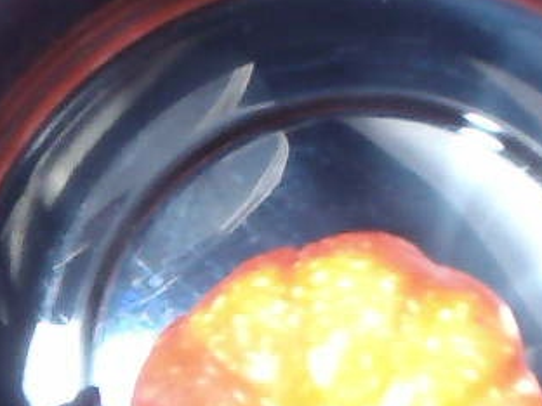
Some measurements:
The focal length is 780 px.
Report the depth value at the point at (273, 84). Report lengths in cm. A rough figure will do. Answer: Around 16cm.
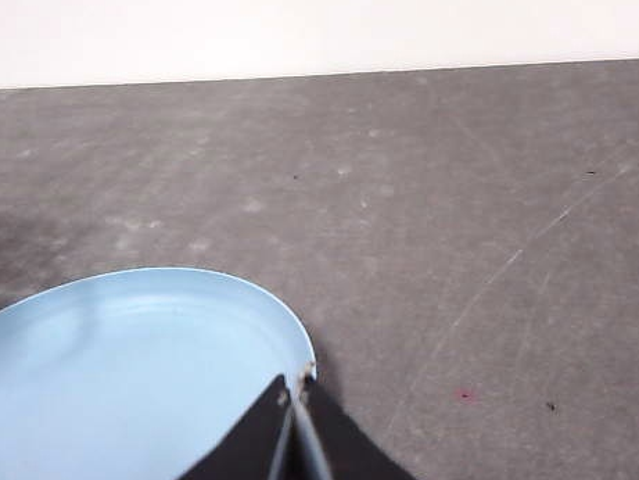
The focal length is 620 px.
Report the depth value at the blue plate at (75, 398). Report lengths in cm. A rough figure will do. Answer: Around 31cm.
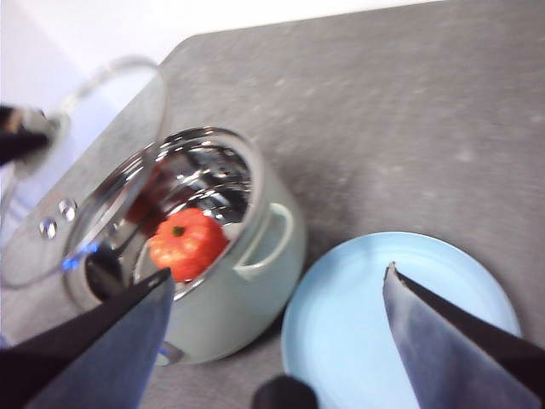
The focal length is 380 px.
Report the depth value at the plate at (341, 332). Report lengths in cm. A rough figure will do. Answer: Around 9cm.
